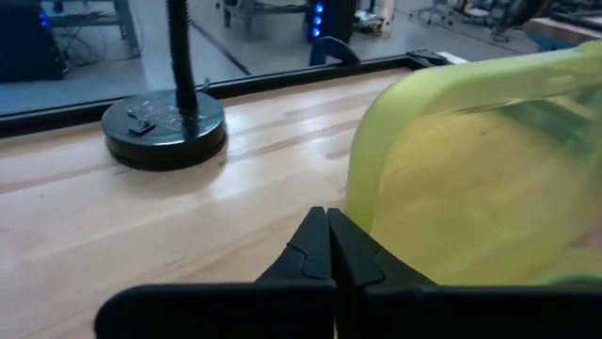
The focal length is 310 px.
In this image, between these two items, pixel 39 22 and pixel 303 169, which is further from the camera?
pixel 39 22

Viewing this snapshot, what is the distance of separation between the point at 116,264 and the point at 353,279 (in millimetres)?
219

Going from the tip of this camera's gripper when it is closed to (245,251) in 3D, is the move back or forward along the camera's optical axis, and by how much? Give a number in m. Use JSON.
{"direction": "forward", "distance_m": 0.131}

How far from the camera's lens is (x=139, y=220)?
0.828 feet

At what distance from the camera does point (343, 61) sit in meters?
0.54

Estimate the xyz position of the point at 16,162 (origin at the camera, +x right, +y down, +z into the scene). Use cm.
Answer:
(-27.6, -1.0, 29.0)

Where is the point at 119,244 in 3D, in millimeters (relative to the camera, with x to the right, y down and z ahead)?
(-141, 55, 233)

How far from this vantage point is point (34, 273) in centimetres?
20.9

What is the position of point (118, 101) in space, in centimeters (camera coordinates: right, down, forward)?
(-20.7, -8.0, 33.7)

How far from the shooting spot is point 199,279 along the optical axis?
0.22 meters

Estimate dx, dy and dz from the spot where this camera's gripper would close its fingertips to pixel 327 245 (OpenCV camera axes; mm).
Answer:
(-4, -1, -33)

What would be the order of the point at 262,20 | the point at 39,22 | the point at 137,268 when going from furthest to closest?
the point at 262,20
the point at 39,22
the point at 137,268

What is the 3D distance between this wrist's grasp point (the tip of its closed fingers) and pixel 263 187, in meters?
0.20

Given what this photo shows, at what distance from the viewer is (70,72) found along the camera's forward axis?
2.37 meters

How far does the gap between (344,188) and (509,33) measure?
5.70m

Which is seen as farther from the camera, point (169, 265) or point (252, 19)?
point (252, 19)

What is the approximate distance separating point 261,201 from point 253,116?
0.514 ft

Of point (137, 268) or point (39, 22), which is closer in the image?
point (137, 268)

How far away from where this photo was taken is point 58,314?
191 mm

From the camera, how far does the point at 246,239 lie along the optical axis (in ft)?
0.82

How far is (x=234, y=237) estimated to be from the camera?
0.25m

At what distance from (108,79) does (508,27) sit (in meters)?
5.50

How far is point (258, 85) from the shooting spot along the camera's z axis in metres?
0.45

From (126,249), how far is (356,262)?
22.3 cm

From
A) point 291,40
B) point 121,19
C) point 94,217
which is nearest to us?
point 94,217

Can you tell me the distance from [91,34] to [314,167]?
11.467 feet

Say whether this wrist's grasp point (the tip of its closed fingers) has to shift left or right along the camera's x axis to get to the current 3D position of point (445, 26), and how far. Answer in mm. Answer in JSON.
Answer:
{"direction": "right", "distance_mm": 2297}
